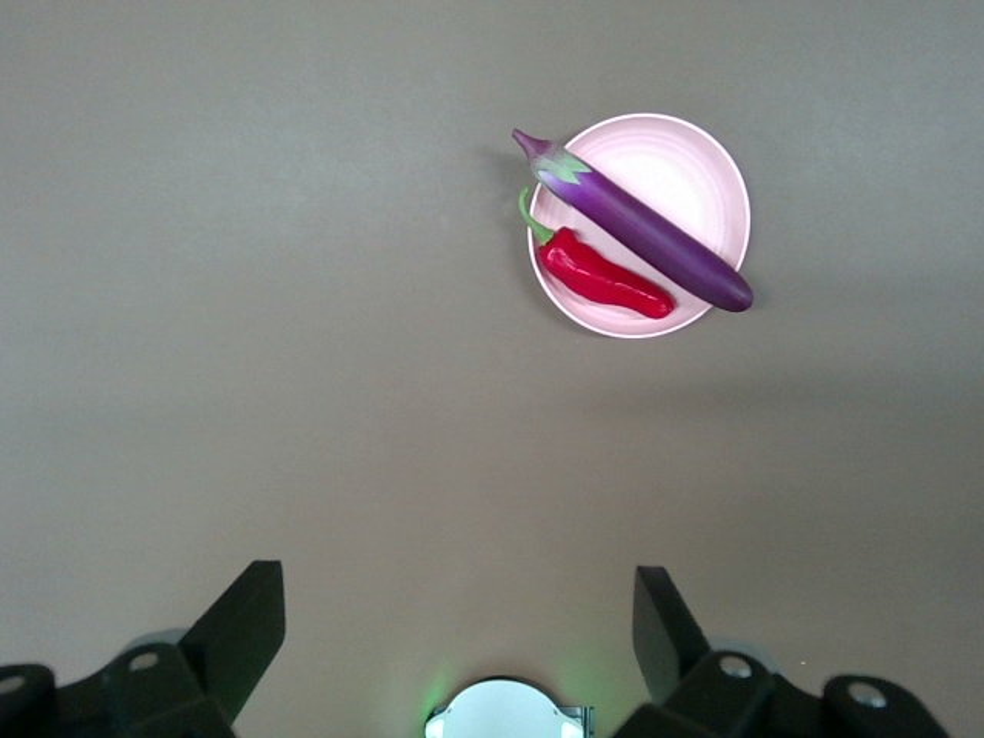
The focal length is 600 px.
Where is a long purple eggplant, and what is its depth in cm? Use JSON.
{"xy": [631, 222], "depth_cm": 50.6}
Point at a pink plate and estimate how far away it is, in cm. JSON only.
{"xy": [661, 157], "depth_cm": 54.0}
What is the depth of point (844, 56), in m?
0.515
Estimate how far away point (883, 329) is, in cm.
57.2
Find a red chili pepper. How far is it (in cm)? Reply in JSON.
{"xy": [581, 269], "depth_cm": 53.5}
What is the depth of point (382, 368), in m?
0.615
